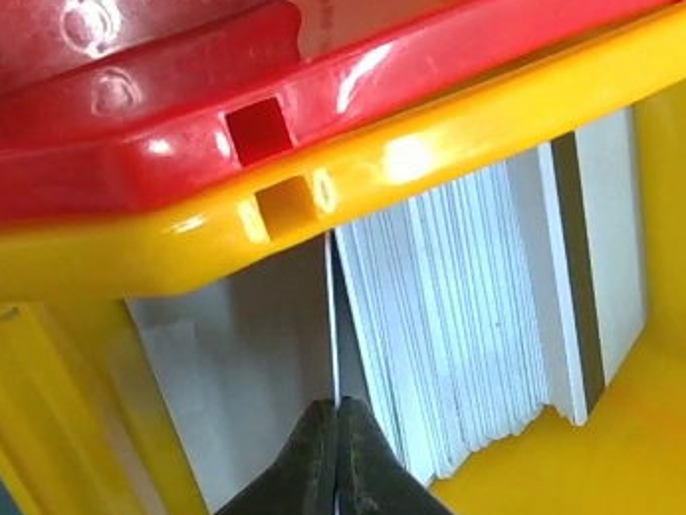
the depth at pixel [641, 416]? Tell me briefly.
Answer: 7.9 inches or so.
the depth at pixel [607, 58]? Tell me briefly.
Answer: Looks like 4.5 inches.
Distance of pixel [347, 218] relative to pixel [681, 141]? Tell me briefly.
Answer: Around 4.7 inches.
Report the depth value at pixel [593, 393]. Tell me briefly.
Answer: About 8.4 inches.
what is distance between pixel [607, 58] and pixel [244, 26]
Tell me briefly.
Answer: Just about 2.5 inches.
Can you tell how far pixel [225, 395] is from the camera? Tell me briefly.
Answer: Its depth is about 6.8 inches.
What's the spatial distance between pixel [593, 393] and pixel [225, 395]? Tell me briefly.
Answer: Around 4.1 inches.
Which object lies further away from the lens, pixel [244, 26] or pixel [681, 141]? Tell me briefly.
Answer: Pixel [681, 141].
